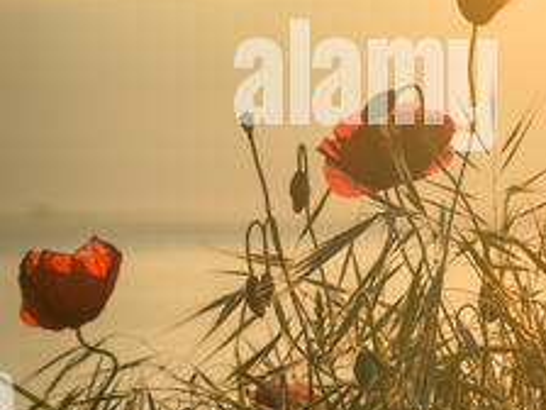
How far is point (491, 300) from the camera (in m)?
2.015
